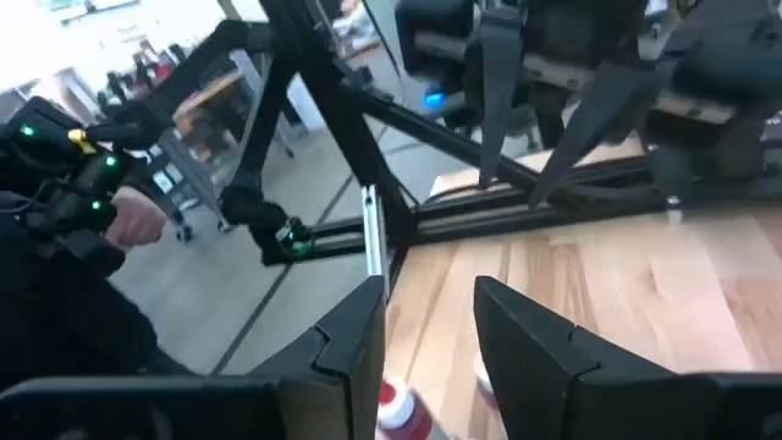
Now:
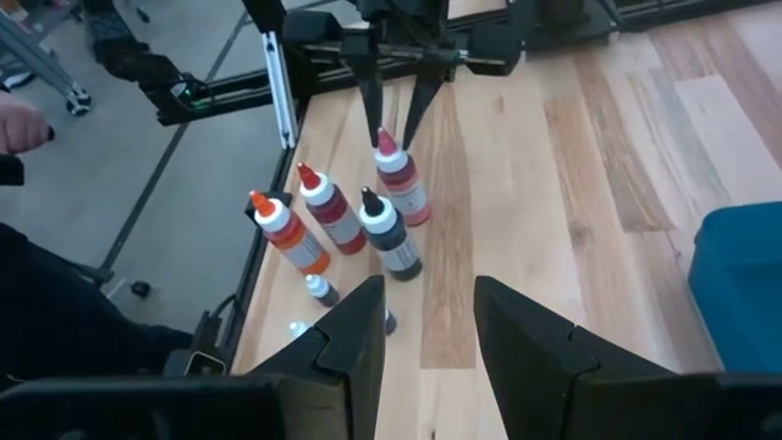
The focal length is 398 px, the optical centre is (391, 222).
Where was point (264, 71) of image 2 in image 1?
[362, 221]
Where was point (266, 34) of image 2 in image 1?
[367, 188]
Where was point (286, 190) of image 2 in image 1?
hidden
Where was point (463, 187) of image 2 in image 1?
hidden
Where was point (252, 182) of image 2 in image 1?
hidden
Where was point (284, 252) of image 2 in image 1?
out of view
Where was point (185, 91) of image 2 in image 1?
[288, 235]
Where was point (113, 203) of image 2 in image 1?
[230, 314]
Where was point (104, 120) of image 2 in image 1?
[241, 239]
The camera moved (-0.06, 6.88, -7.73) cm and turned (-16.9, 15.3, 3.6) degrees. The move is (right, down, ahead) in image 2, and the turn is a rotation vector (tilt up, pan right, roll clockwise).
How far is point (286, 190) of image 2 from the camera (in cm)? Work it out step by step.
Match in image 1: hidden, so can't triangulate
Depth by eye ≈ 50.0 cm
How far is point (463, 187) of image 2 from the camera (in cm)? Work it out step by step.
Match in image 1: hidden, so can't triangulate
Depth by eye ≈ 42.2 cm
